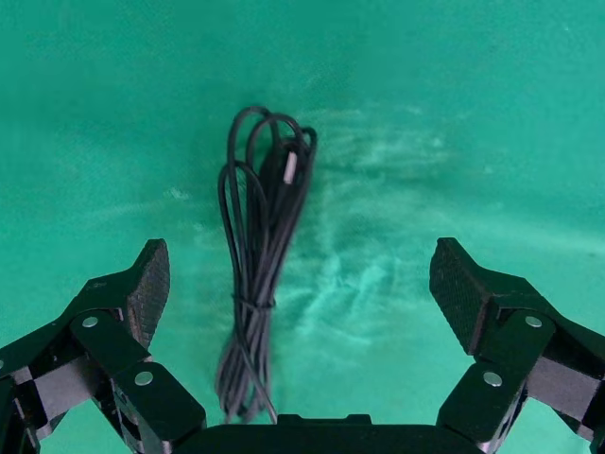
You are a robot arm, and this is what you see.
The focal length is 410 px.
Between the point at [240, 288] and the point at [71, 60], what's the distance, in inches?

~4.4 inches.

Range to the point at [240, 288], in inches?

~7.1 inches.

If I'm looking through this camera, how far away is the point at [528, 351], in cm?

~9.1 centimeters.

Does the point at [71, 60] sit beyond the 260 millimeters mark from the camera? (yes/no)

No.

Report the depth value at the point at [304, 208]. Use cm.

~17.8 centimeters.

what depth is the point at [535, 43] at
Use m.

~0.178 meters.

